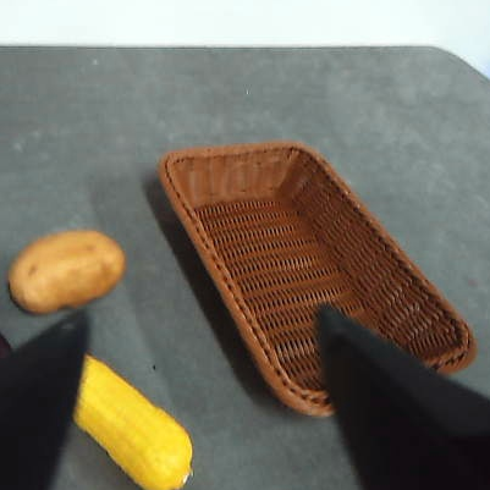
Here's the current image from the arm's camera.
To grab the yellow vegetable located at (x=147, y=442), do I steer left or right?
=> left
Does the potato located at (x=65, y=269) sit on the left-hand side of the gripper in this picture?
=> yep
Distance the end effector must still advance to draw level with the potato located at (x=65, y=269)?
=> about 11 in
What's the forward offset of the yellow vegetable located at (x=147, y=442) from the fingertips along the tool axis?
=> about 7 in
gripper cam: up or down to line up with the yellow vegetable located at (x=147, y=442)?
=> down
